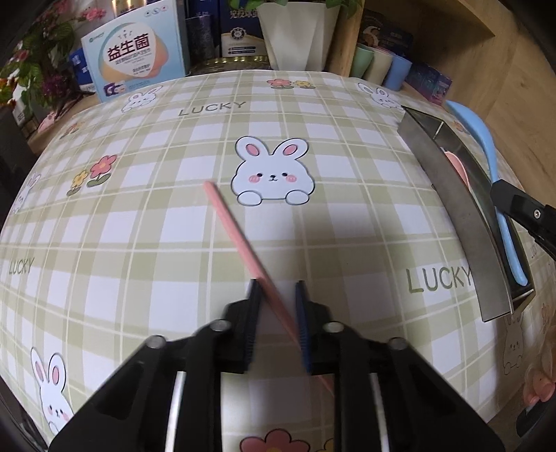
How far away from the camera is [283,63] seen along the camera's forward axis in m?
0.352

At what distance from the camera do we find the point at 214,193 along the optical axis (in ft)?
0.554

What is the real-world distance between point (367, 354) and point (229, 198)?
0.473 feet

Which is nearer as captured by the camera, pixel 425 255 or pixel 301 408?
pixel 301 408

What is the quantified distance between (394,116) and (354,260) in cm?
28.3

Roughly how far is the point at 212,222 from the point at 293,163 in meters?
0.092

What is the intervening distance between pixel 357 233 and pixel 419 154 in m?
0.162

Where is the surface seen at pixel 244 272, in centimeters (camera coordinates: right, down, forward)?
(-2.1, 2.7, 13.7)

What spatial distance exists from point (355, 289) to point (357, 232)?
0.149 ft

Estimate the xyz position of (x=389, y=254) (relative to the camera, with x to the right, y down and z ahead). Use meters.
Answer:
(0.087, 0.018, 0.149)

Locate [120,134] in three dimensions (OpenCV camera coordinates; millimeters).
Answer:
(-222, -138, 221)

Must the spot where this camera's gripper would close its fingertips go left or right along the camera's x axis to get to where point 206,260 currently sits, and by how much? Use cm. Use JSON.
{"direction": "left", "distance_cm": 4.7}

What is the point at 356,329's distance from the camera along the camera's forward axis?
12.0cm

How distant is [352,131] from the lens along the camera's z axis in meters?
0.232

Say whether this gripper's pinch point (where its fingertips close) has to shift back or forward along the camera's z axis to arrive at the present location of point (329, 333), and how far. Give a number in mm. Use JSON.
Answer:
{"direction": "back", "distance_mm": 55}

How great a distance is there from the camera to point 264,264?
0.461 feet

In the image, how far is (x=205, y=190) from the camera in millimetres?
170

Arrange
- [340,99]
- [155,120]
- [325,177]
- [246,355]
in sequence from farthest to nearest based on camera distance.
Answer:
1. [340,99]
2. [155,120]
3. [325,177]
4. [246,355]

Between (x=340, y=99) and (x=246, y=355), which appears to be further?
(x=340, y=99)

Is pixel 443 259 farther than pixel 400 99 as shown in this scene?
No

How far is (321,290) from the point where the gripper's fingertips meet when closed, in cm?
3.0

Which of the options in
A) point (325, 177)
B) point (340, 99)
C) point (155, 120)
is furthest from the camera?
point (340, 99)

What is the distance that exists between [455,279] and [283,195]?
0.175 m

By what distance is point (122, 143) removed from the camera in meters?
0.209

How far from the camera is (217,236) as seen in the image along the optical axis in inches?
5.88

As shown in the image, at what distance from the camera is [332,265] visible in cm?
14.2

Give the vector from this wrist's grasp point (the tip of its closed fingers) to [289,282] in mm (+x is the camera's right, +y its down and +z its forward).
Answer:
(9, -2, 4)
